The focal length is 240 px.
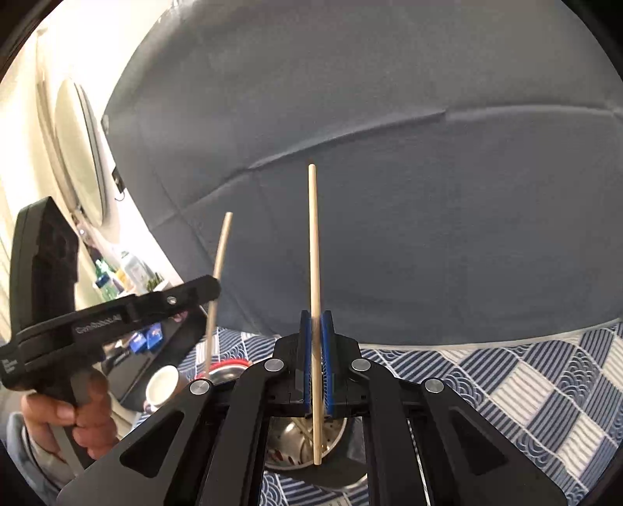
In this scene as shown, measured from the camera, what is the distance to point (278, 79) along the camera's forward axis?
0.592 ft

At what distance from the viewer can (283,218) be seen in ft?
0.924

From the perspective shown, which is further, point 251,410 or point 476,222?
point 476,222

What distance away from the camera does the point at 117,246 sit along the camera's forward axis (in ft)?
2.110

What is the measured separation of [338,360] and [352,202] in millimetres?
181

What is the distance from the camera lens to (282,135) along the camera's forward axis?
21.7 centimetres

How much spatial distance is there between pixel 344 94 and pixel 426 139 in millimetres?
80

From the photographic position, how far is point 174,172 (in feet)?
1.025

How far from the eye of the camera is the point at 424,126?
160mm

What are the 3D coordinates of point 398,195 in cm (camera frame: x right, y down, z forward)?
(8.4, -6.0, 20.9)

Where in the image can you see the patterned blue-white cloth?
(526, 389)

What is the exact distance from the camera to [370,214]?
0.765ft

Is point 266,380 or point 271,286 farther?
point 271,286

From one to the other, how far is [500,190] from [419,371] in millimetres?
266

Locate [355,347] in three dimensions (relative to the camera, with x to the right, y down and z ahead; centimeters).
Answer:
(1.9, 3.6, 9.3)

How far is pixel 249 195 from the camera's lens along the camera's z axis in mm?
280

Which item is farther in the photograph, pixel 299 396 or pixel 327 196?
pixel 327 196

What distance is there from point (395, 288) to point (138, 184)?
0.508 m
